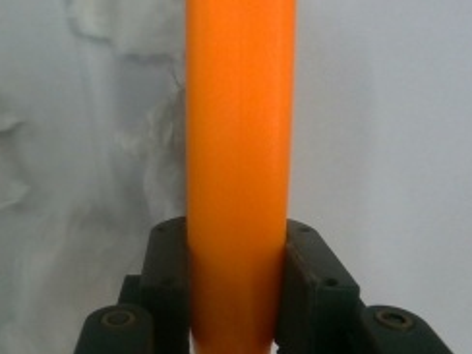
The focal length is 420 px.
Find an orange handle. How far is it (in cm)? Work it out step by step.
Location: (238, 192)
Edge pixels: (186, 230), (285, 230)
Apparent span = 285 - 186 = 99 px
True span ≈ 2.1 cm
Depth = focal length × true span / apparent span = 420 × 2.1 / 99 = 8.9 cm
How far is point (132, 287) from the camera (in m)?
0.091
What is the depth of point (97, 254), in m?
0.159
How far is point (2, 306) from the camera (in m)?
0.157
